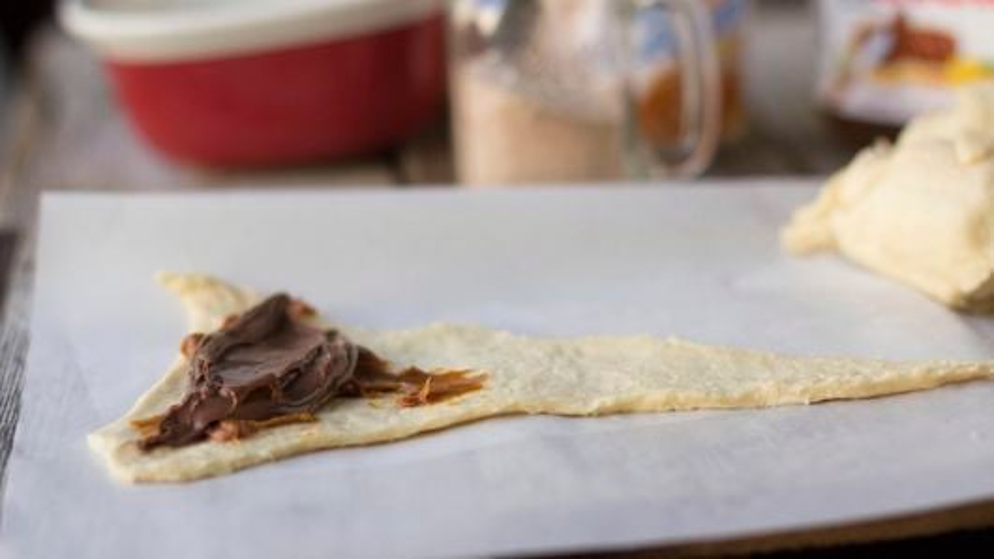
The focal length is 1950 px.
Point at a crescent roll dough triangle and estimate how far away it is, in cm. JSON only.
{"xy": [509, 387], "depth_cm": 41.0}
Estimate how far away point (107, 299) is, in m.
0.462
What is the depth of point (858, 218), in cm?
46.3
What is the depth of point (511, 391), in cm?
40.7
